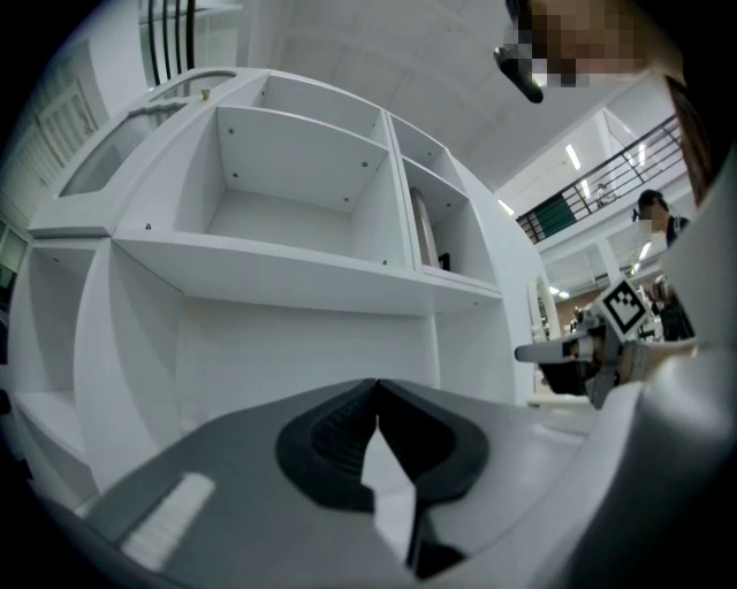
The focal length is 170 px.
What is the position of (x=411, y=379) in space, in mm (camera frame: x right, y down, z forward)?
(118, 261, 489)

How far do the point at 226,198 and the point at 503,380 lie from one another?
87.8 centimetres

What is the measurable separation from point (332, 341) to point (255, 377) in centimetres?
19.6

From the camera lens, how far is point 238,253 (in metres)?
0.160

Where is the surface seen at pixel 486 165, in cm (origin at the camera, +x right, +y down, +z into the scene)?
(283.6, -320.0, 328.4)

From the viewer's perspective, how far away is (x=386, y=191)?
33.8cm

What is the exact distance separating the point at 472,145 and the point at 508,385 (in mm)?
5109

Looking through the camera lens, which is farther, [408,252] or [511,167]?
[511,167]

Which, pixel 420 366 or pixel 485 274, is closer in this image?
pixel 485 274

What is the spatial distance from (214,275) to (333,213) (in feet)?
1.337

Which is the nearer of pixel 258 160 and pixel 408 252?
pixel 408 252

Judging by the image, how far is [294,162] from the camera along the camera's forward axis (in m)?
0.351

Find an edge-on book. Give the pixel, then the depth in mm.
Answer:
(420, 227), 395 mm

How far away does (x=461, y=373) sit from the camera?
45.9 centimetres

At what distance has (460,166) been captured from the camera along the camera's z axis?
128.3 centimetres

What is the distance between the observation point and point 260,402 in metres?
0.301

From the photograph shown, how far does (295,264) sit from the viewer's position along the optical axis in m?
0.192

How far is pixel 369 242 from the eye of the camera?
1.283ft
